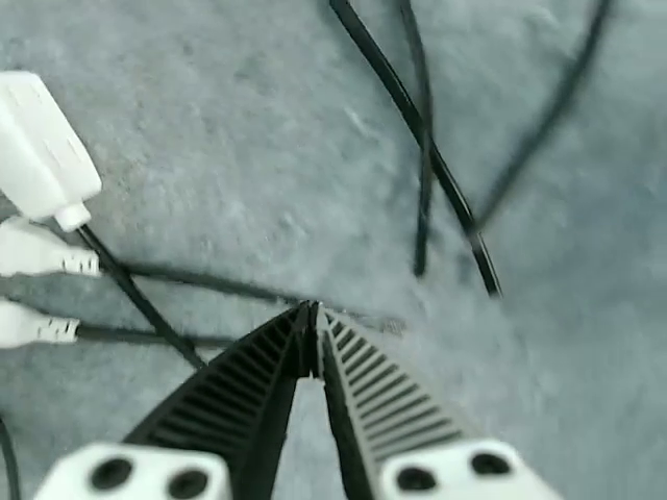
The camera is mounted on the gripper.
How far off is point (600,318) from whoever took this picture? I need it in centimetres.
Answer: It's 18.7 cm away.
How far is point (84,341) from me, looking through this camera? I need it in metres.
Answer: Roughly 0.211 m from the viewpoint.
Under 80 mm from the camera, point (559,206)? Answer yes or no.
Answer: No
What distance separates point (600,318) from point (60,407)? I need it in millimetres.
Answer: About 244 mm.
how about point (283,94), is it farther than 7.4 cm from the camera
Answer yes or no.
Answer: Yes
